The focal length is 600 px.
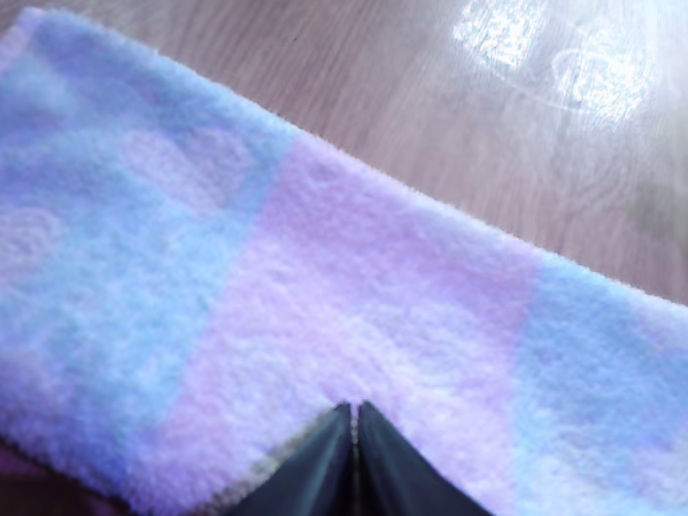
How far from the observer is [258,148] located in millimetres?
169

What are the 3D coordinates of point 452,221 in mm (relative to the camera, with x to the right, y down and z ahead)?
(31, -10, 173)

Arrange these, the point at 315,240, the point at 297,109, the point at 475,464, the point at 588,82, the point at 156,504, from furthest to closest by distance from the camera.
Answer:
the point at 588,82 > the point at 297,109 > the point at 315,240 > the point at 475,464 > the point at 156,504

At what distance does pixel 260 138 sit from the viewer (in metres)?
0.171

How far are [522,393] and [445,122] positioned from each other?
0.130m

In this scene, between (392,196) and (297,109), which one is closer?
(392,196)

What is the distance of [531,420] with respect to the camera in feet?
0.489

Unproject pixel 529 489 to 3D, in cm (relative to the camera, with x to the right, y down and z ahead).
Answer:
(4.3, 5.4, 13.9)

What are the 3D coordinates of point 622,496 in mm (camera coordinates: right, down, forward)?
(67, 57, 145)

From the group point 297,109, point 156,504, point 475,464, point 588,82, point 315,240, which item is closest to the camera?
point 156,504

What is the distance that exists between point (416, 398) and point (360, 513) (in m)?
0.032

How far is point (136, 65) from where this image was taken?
0.173 m

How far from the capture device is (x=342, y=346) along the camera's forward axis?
14.4 cm

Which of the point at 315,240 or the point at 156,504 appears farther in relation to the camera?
the point at 315,240

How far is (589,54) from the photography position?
0.331 meters

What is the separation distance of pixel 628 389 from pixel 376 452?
0.293 feet

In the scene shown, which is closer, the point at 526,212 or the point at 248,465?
the point at 248,465

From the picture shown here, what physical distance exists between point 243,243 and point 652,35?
1.092ft

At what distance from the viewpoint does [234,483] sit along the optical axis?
0.119 metres

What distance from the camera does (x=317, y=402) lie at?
134 millimetres

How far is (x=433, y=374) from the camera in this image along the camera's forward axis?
0.486 ft

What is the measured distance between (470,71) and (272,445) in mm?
209

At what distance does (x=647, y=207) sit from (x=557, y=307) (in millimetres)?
120
